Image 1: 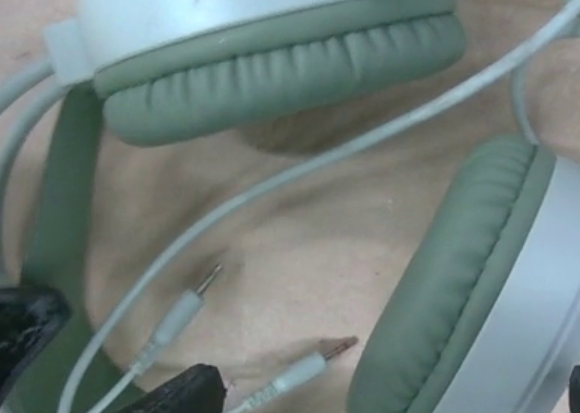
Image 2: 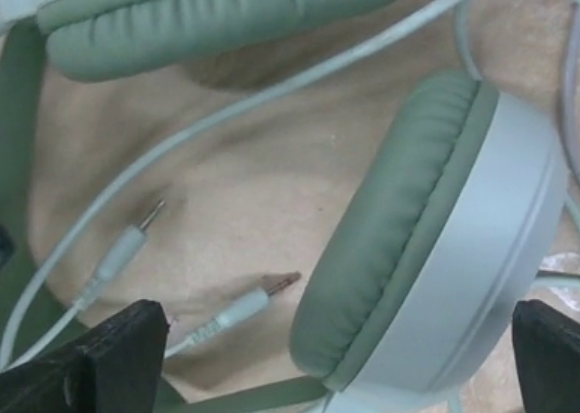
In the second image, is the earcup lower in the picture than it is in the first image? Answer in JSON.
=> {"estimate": "no"}
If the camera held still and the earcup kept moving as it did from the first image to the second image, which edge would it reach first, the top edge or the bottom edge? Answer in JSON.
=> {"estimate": "the top edge"}
